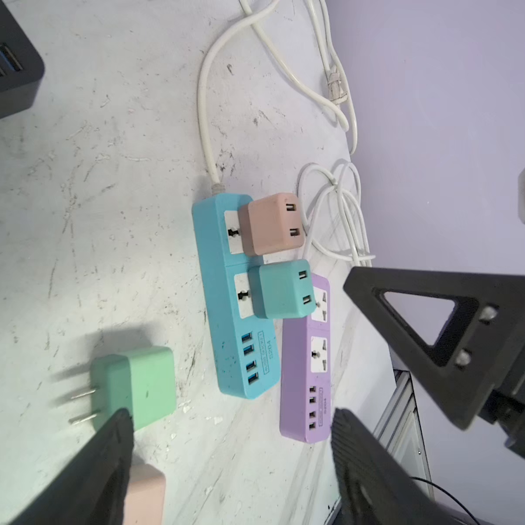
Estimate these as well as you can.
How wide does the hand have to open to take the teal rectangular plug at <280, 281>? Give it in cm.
5.1 centimeters.
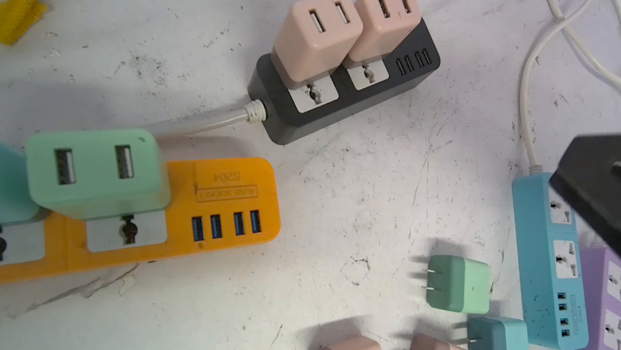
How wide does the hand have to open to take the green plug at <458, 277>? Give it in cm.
5.2 centimeters.
